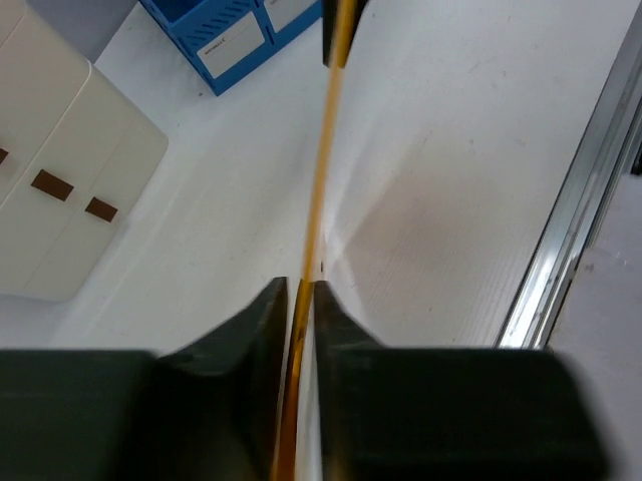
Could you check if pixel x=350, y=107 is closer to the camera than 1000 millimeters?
yes
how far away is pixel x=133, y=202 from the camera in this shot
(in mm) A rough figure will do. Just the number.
535
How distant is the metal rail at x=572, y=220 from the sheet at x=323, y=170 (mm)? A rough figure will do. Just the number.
279
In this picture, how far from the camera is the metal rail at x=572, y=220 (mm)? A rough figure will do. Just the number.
413
